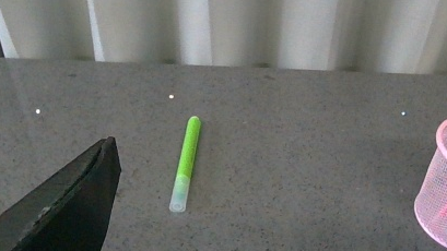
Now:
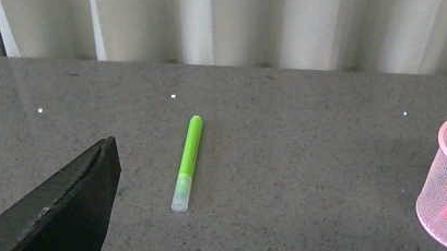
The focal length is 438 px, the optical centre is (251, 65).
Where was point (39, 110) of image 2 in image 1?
[37, 111]
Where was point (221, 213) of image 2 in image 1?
[219, 214]
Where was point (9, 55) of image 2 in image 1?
[6, 56]
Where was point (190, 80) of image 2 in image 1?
[188, 80]
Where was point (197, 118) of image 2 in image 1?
[195, 118]
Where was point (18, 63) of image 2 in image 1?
[15, 64]
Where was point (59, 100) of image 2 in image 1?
[57, 102]
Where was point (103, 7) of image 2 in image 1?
[101, 7]
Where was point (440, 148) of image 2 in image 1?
[439, 148]
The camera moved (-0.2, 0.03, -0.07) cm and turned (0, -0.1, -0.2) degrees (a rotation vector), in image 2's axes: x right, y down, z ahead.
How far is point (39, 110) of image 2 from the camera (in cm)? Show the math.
Match in image 1: (37, 111)
Lens distortion: small
With the camera's turn undone = (37, 111) rotated by (0, 0.1, 0.2) degrees = (38, 110)
Parallax in x = 38 - 39 = -1 px, too small to triangulate
Depth by eye ≈ 54.9 cm
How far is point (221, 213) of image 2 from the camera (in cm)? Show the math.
Match in image 1: (219, 214)
Lens distortion: small
With the camera's turn undone = (219, 214) rotated by (0, 0.1, 0.2) degrees = (219, 214)
Parallax in x = 219 - 221 = -2 px, too small to triangulate
Depth by eye ≈ 42.7 cm
